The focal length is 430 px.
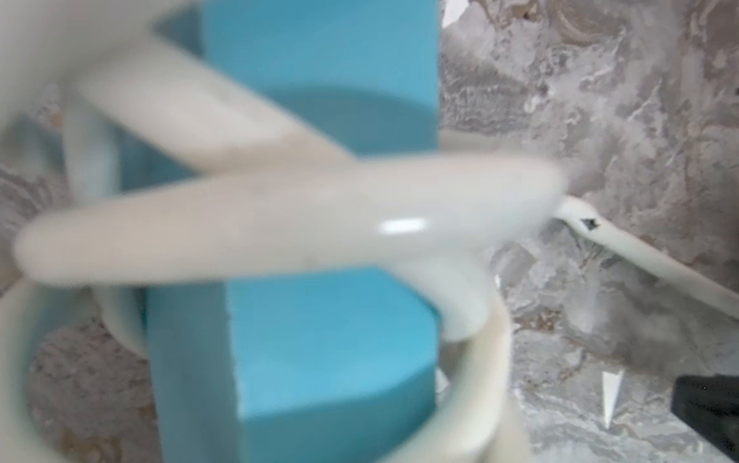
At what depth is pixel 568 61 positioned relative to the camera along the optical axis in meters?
0.165

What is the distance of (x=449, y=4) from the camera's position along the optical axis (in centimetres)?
14.4

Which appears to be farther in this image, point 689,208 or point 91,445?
point 689,208

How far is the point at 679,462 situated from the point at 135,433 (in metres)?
0.193

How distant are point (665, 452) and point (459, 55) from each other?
0.496 feet

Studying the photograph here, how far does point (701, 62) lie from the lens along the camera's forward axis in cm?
19.7

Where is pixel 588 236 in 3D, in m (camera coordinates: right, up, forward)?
(0.071, -0.003, 0.164)

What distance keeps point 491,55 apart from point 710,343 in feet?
0.440

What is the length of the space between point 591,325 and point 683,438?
0.061 metres

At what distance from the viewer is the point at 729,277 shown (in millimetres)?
197

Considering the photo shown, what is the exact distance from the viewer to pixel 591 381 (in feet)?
0.524

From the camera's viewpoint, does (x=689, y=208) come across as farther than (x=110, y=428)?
Yes

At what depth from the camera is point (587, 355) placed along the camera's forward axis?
16.0cm

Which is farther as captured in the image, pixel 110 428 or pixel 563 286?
pixel 563 286

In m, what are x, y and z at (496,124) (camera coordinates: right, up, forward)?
(0.037, 0.029, 0.149)

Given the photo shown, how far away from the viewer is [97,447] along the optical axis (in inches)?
3.35

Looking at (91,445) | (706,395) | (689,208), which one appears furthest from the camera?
(689,208)

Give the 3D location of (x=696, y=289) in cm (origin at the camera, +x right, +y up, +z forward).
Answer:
(11.8, -2.2, 18.7)

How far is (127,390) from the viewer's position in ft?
0.294

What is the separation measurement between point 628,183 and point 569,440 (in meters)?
0.085

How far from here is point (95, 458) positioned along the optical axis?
0.085 meters

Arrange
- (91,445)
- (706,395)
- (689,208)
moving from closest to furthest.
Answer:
(91,445) → (706,395) → (689,208)
